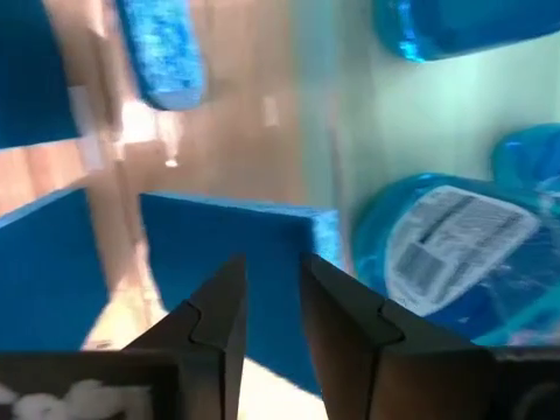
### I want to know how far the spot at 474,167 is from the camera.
Around 8.5 inches

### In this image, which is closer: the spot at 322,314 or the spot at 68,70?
The spot at 322,314

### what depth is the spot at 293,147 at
Around 7.7 inches

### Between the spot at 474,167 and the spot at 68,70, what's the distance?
Around 8.5 inches

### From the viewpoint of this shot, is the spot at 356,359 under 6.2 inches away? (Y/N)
Y

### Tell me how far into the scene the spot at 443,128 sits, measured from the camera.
Around 8.2 inches

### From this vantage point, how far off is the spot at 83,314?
Around 6.2 inches

